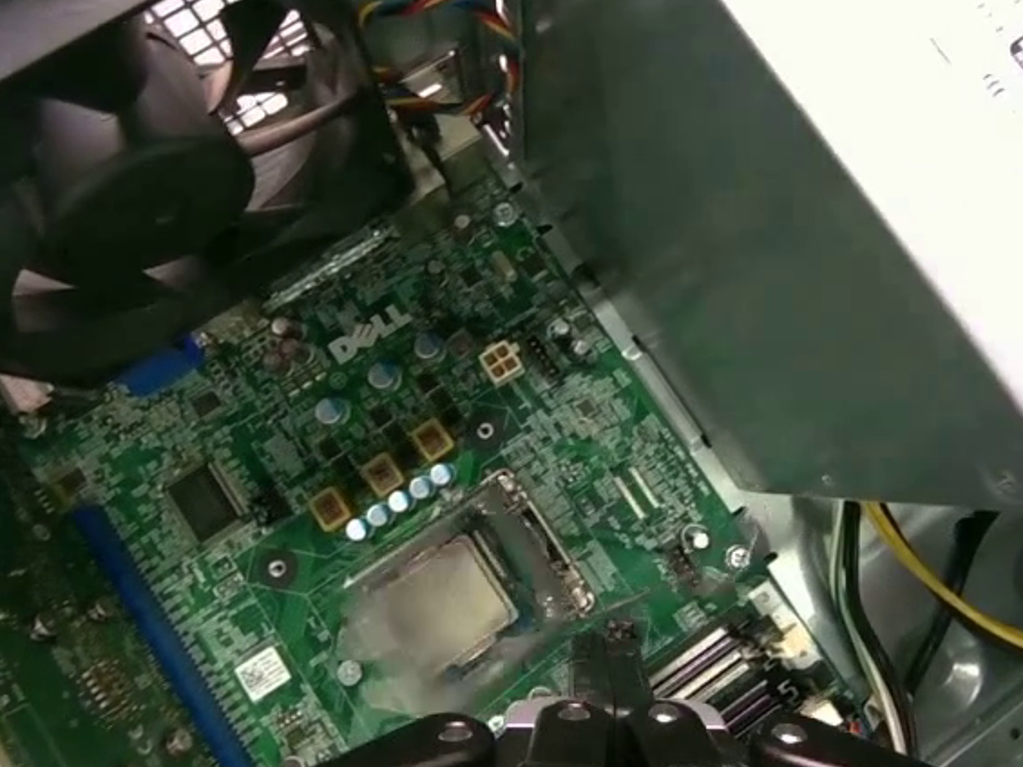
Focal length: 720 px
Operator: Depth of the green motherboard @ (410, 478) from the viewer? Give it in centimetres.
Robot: 22.1 centimetres
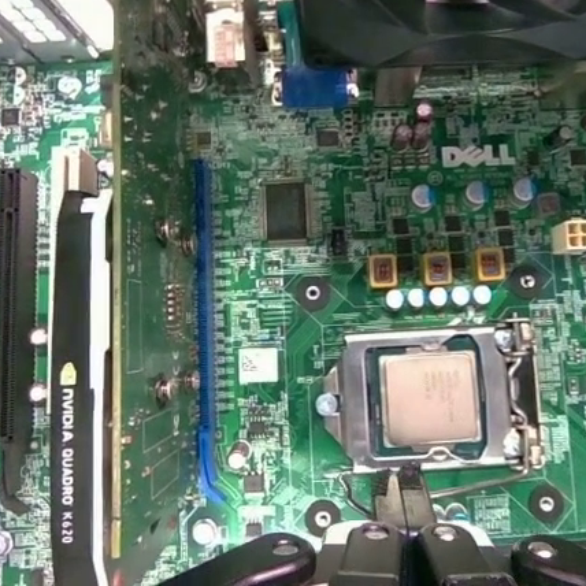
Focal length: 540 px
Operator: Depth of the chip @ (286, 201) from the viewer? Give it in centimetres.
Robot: 19.0 centimetres
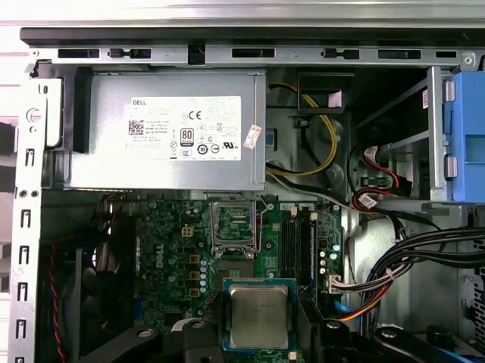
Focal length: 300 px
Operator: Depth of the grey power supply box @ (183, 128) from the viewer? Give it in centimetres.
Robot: 19.6 centimetres
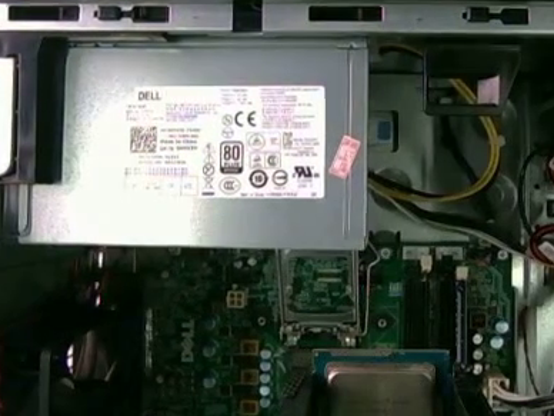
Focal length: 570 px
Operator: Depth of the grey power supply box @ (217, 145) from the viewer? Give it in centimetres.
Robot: 21.4 centimetres
